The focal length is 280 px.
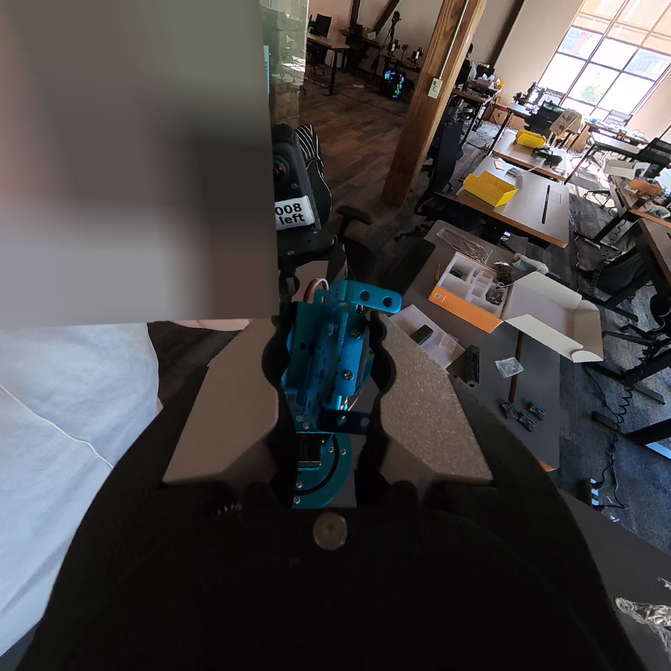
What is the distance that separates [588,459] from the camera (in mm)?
1682

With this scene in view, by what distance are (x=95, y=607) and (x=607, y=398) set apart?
2.848m

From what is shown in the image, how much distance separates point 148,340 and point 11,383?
0.131 metres

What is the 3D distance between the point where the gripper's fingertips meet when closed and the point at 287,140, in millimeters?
140

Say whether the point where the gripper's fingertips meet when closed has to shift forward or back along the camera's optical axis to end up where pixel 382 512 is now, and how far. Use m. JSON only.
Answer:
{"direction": "back", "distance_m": 0.100}

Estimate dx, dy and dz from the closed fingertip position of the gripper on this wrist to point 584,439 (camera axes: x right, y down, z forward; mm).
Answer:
(1567, 666, 1614)

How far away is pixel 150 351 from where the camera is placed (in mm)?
349

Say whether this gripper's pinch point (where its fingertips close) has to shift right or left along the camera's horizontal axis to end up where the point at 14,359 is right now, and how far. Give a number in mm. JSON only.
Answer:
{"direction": "left", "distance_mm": 253}

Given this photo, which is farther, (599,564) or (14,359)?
(599,564)

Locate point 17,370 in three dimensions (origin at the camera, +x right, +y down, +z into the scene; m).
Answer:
(-0.254, 0.028, 0.225)

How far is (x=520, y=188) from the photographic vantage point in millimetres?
2227

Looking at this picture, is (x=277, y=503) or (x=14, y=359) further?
(x=14, y=359)

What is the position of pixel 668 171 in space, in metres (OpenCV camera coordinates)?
(4.781, -2.364, 4.048)

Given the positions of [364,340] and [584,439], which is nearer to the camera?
[364,340]

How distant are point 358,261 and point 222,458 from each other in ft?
5.520

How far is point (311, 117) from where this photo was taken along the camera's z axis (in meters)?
4.821

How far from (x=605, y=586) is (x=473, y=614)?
53.6cm

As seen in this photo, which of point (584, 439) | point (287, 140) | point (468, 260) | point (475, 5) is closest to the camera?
point (287, 140)

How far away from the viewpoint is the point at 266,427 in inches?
2.91

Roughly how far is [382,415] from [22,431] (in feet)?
1.020

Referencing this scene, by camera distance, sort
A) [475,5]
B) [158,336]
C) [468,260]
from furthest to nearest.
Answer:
[475,5] → [158,336] → [468,260]

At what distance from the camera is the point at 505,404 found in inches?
36.94

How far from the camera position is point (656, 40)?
496.1 cm

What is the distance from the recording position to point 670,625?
327 mm

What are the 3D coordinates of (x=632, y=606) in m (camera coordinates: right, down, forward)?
(0.363, 0.331, 0.344)

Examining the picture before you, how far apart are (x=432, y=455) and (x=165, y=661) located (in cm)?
5.7

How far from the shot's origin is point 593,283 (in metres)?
2.835
